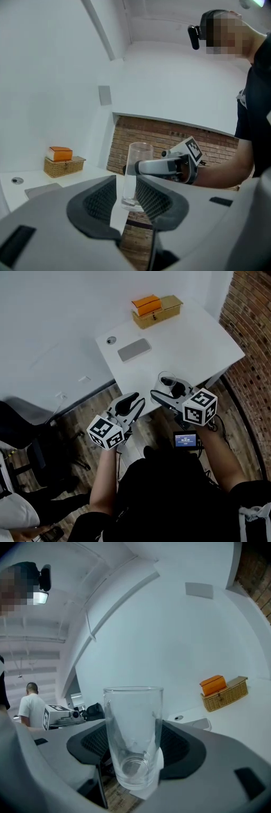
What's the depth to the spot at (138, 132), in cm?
roughly 105 cm
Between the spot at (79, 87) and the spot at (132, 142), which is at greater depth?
the spot at (132, 142)
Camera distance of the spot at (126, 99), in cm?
roughly 96 cm
